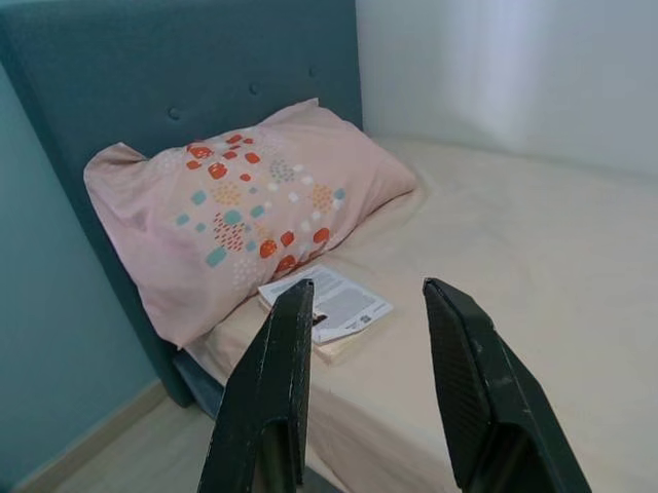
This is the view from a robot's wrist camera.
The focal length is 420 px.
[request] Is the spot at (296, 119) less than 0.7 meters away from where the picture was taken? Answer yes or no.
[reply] no
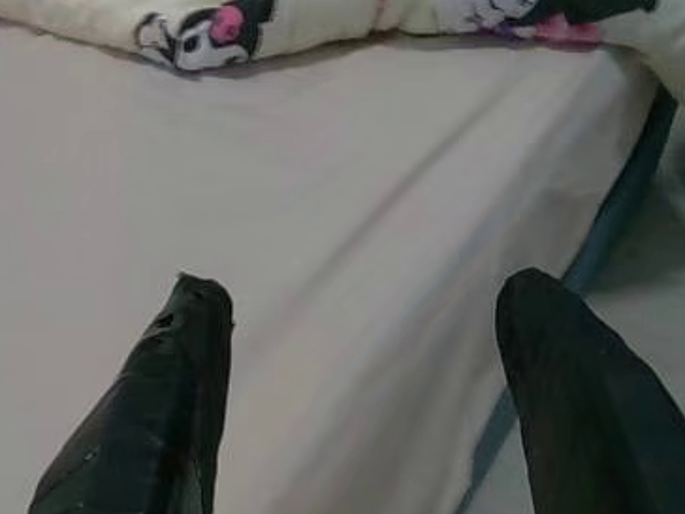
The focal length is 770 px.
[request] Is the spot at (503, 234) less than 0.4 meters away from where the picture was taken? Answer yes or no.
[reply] no
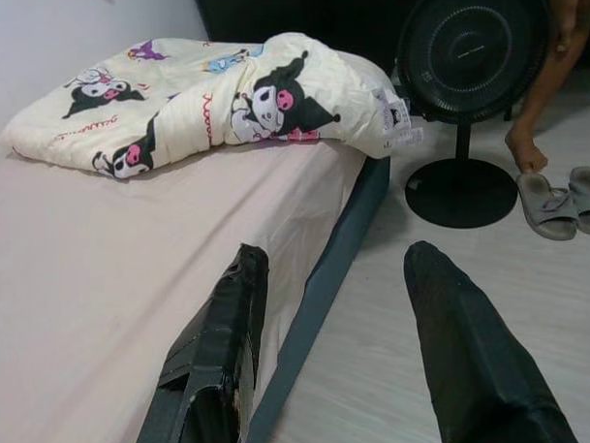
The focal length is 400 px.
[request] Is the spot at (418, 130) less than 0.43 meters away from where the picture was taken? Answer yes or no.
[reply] no
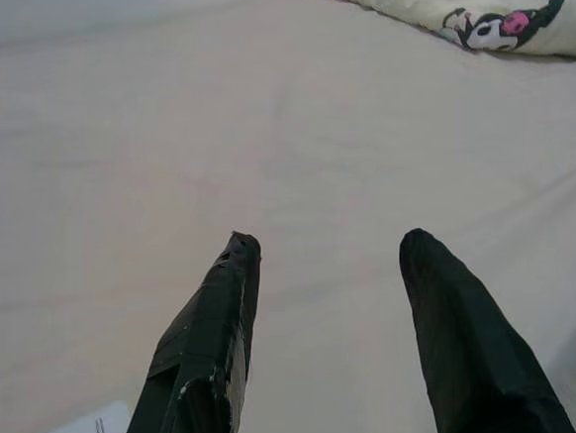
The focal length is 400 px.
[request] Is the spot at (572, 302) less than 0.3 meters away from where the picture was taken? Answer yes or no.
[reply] no
